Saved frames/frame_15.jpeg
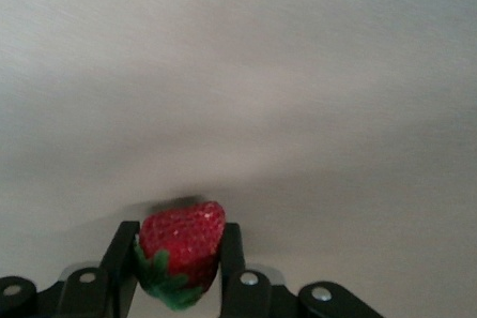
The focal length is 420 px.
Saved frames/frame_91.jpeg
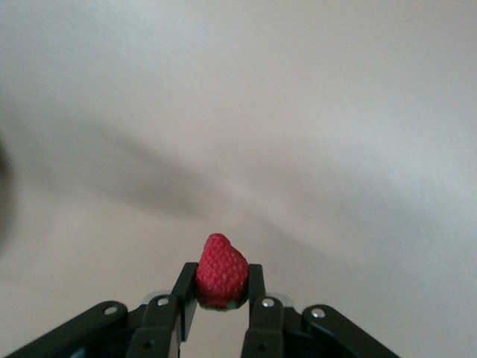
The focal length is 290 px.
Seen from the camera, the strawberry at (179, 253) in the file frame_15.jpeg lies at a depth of 13.0 cm.
